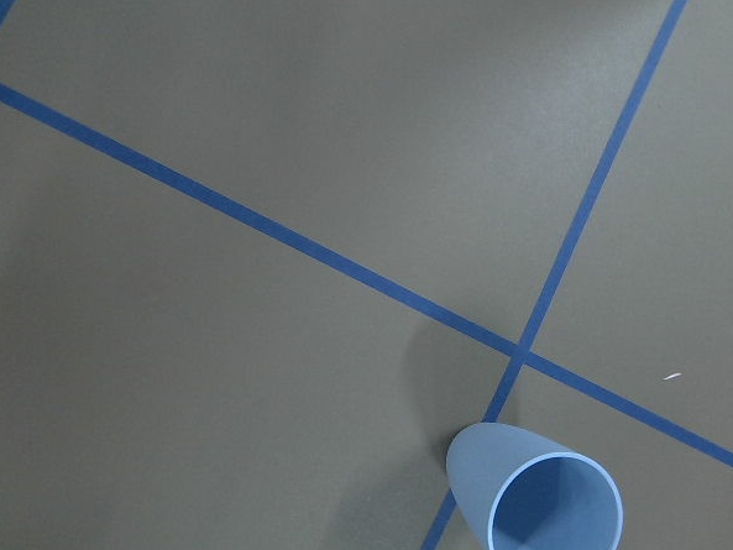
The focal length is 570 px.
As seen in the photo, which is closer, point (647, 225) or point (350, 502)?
point (350, 502)

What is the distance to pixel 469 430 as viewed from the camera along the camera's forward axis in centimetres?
39.1

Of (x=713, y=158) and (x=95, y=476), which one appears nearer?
(x=95, y=476)

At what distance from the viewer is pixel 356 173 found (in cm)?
38.5

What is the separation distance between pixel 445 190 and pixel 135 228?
20.4cm

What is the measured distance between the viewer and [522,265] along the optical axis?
0.41 metres

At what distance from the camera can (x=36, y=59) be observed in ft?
1.14

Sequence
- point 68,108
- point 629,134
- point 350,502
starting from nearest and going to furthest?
point 68,108
point 350,502
point 629,134

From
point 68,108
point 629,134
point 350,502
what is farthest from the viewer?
point 629,134

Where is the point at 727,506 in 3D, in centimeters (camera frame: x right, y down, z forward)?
(28.2, 18.0, 44.3)

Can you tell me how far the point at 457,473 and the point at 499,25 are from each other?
304mm

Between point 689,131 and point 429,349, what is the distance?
0.26m

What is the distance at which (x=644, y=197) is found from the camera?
0.42 meters

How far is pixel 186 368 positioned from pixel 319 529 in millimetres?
141

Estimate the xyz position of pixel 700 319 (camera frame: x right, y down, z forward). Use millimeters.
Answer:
(254, 34, 434)

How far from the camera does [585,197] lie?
415 millimetres

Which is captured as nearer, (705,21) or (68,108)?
(68,108)

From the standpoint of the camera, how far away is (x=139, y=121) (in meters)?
0.36

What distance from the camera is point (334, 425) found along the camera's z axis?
0.39m

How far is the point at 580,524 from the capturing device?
0.34 metres

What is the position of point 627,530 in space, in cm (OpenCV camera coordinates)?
(19.6, 19.2, 42.8)

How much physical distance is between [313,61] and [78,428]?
27.7 cm

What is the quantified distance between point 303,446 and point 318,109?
0.735ft
